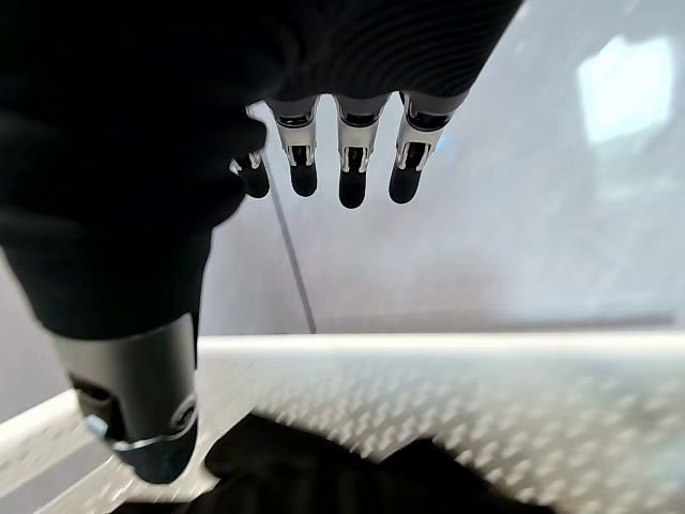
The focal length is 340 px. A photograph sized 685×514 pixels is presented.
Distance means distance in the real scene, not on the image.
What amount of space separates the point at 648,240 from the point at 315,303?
465 mm

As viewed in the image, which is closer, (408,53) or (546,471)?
(408,53)

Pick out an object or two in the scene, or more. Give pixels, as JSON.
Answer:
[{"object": "laundry", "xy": [322, 471]}, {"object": "basket", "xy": [471, 397]}]

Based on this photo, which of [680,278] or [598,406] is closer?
[598,406]

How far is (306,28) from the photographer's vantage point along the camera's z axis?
5.2 centimetres

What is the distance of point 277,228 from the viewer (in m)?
0.617

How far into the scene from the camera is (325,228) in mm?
577

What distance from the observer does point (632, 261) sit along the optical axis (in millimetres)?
391

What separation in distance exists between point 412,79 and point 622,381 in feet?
0.797

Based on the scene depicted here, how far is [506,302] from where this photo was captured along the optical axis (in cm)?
46.9

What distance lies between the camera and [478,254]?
47.5 cm

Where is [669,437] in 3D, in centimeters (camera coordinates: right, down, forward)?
(18.8, 9.1, 18.1)

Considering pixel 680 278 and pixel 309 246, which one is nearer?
pixel 680 278

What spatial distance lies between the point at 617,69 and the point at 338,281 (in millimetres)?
434

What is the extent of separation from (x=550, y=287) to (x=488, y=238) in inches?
3.91

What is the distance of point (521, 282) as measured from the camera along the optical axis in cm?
45.7

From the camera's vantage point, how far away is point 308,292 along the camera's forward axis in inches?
24.64

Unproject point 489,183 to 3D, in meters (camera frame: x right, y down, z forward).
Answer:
(0.214, -0.115, 0.444)
